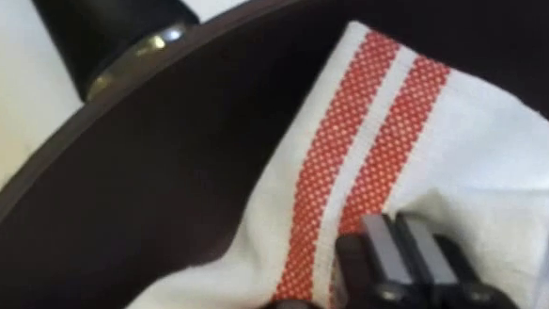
Prompt: the camera and pixel (78, 206) more than 0.1 m apart?
Response: yes

Prompt: how far away is pixel (425, 109) from pixel (78, 206)
Response: 0.096 m

Prompt: Nearer to camera: pixel (116, 146), or pixel (421, 145)?
Response: pixel (421, 145)

Prompt: Estimate the camera's range to pixel (425, 109).
Response: 0.163 m

Prompt: Depth to pixel (207, 64), please.
Response: 0.192 m

Prompt: i need the depth for pixel (49, 176)
Response: 0.181 m

Prompt: What is the depth value of pixel (375, 154)?
Response: 0.164 m

